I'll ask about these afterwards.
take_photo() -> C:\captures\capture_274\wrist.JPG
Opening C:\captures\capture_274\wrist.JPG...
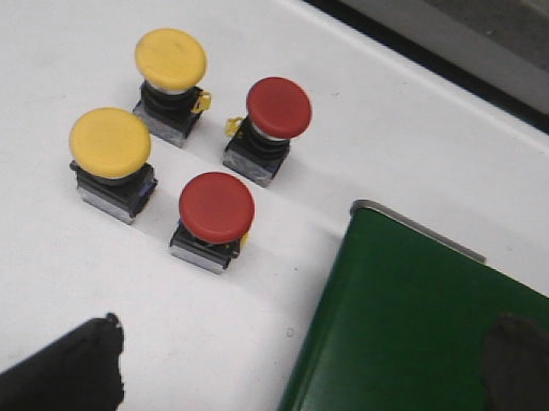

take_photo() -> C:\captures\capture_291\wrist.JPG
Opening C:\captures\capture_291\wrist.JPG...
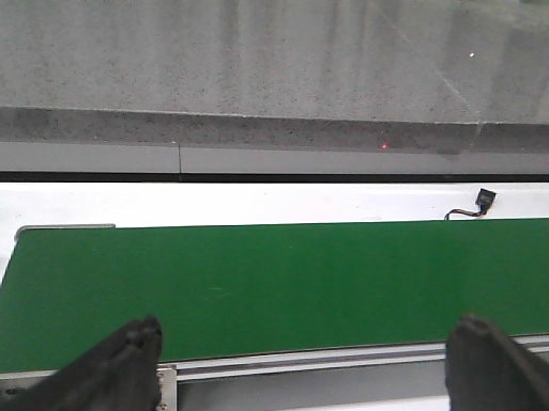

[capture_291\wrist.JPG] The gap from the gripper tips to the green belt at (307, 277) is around 13.1 in.
